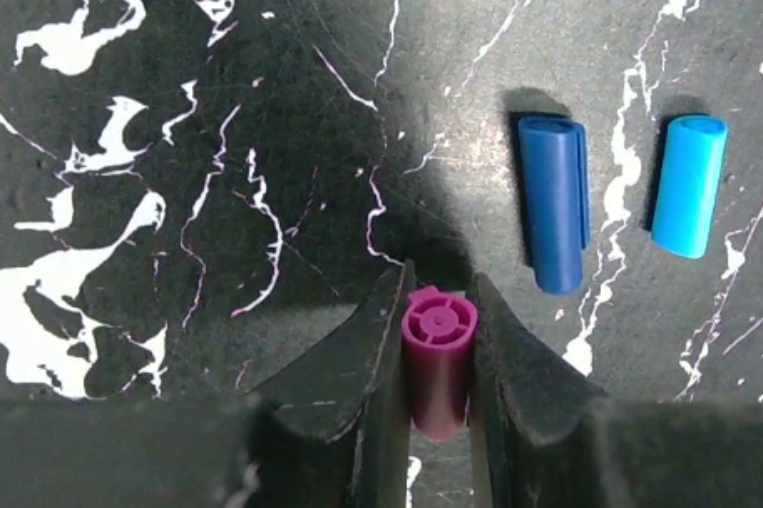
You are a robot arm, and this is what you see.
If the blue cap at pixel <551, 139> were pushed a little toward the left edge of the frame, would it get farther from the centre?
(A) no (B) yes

(A)

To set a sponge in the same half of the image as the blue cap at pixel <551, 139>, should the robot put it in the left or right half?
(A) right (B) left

(A)

